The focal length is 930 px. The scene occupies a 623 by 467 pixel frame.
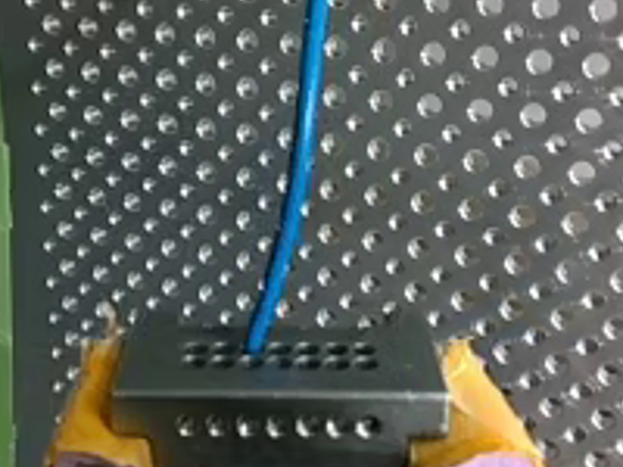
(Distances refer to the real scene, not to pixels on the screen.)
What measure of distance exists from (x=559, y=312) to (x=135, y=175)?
20.0cm

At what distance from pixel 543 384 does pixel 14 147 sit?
0.897 ft

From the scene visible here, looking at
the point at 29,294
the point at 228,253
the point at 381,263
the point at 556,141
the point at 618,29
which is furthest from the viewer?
the point at 29,294

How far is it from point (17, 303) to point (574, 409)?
0.933ft

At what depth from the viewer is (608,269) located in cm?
37.0

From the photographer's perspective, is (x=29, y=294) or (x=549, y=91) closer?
(x=549, y=91)

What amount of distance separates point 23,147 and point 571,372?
0.276 meters

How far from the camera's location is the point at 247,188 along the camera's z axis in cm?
41.8

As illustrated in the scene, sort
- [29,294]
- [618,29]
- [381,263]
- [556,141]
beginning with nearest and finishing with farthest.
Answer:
[618,29] → [556,141] → [381,263] → [29,294]

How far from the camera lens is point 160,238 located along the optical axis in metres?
0.443

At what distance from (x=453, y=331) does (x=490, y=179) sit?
0.229 feet

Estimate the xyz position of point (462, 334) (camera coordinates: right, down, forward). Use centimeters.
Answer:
(6.4, 4.3, 40.1)

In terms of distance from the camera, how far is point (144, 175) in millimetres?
436

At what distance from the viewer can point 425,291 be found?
1.326 feet

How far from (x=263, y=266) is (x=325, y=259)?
31mm

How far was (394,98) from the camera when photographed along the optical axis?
0.381m

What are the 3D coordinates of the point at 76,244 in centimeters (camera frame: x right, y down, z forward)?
(-11.8, 0.5, 46.4)

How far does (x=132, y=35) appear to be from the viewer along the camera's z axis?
0.418m

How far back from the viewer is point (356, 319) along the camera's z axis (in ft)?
1.375

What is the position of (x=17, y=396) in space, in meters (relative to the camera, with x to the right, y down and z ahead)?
(-0.163, 0.091, 0.512)

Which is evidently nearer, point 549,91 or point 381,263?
point 549,91

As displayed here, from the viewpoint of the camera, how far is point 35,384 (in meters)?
0.503
